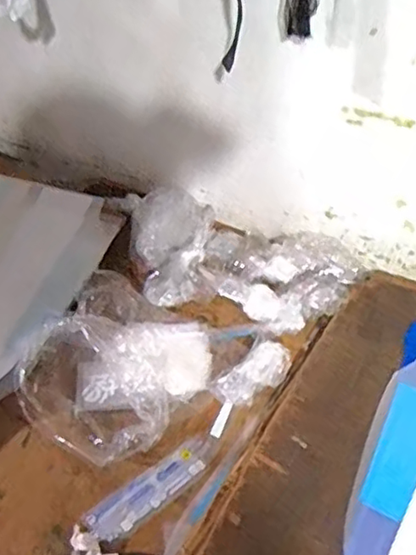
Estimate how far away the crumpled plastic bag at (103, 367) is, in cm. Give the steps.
Endpoints: (168, 312), (52, 441)
Actual size ~ 20.8 cm
Size in pixels = sqrt((168 - 52)**2 + (441 - 312)**2) = 173 px
Focal length ~ 600 px
Distance from the camera = focal length * actual size / size in pixels = 600 * 20.8 / 173 = 72.1 cm
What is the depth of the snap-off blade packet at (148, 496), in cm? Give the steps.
Endpoints: (92, 536), (214, 440)
Actual size ~ 17.2 cm
Size in pixels = sqrt((214 - 92)**2 + (536 - 440)**2) = 155 px
Distance from the camera = focal length * actual size / size in pixels = 600 * 17.2 / 155 = 66.6 cm
